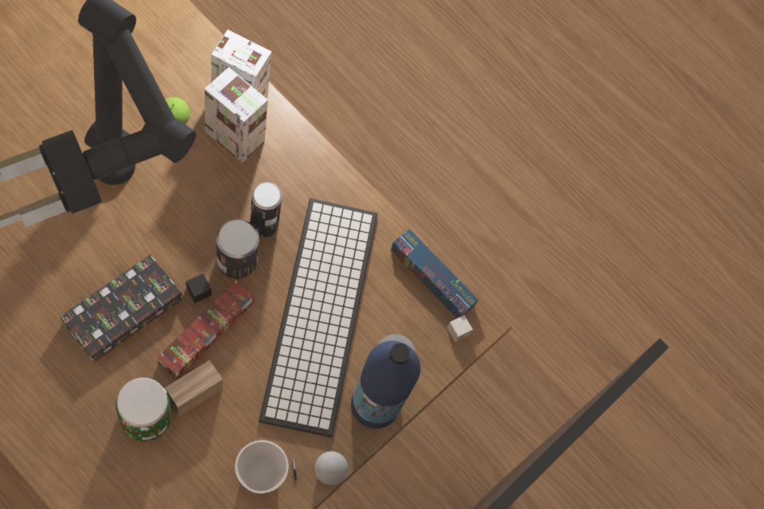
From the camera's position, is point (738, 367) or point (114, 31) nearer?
point (114, 31)

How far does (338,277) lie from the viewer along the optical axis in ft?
7.123

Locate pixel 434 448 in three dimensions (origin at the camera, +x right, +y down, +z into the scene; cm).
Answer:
(12.7, 46.7, 287.3)

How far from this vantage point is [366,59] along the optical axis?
3.251 meters

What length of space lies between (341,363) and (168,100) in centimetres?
58.9

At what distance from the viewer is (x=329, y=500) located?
2.794 meters

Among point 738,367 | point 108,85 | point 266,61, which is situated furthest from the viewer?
point 738,367

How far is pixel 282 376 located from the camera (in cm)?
208.9

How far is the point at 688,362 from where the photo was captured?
9.974ft

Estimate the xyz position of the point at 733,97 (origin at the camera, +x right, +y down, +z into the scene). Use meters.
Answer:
(0.989, -0.442, 3.357)

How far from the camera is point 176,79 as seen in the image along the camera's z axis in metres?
2.295

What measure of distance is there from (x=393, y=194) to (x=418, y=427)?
62.0 cm

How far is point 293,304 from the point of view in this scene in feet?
7.015

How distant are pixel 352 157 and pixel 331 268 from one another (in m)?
1.002

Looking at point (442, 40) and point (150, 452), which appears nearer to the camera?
point (150, 452)

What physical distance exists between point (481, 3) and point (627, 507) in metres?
1.441

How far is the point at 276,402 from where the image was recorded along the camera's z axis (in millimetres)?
2068
